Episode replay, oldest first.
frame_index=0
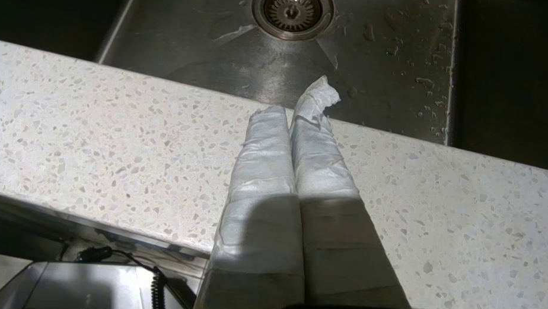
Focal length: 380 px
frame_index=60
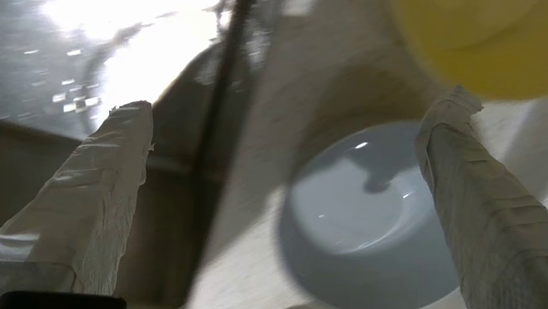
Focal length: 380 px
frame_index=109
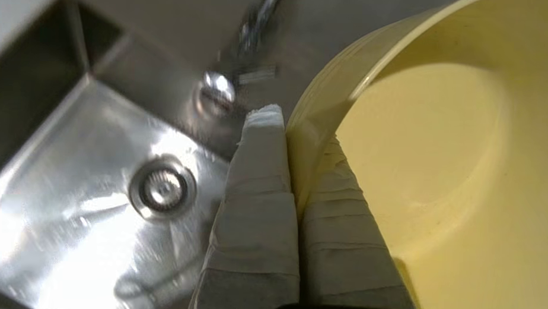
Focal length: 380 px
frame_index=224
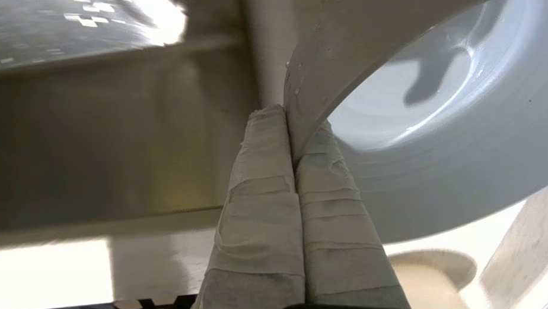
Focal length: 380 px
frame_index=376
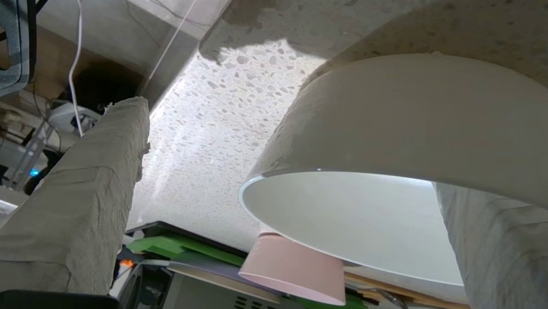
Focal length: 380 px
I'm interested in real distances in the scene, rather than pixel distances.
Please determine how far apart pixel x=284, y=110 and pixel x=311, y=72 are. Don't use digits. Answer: Three centimetres.
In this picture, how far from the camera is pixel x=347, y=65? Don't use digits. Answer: Thirteen centimetres.
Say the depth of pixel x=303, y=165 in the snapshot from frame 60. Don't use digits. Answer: Twenty-five centimetres.
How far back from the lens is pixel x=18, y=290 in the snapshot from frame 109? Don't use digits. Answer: Fifty-seven centimetres.
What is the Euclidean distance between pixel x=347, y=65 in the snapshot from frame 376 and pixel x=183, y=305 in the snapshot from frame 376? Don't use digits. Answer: Eighty-six centimetres.
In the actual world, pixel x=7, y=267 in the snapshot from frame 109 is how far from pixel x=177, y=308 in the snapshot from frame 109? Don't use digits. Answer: Twenty-eight centimetres.
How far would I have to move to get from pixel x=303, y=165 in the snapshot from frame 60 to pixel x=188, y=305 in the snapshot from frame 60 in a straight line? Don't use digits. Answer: Fourteen centimetres.
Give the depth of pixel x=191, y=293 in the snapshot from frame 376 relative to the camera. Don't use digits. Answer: Eighty-eight centimetres.
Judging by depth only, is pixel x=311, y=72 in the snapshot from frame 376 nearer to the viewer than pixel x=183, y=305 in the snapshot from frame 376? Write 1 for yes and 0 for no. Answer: 1
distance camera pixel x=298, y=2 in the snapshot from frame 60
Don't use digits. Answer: Twenty-one centimetres.
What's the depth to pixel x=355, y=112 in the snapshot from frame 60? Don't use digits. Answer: Twenty-four centimetres.
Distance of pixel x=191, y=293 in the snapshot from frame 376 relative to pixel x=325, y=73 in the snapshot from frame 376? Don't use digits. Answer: Eighty-five centimetres.
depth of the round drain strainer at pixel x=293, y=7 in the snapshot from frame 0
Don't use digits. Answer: Fifty-six centimetres.
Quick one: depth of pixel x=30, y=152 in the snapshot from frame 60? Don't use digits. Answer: Forty-two centimetres.
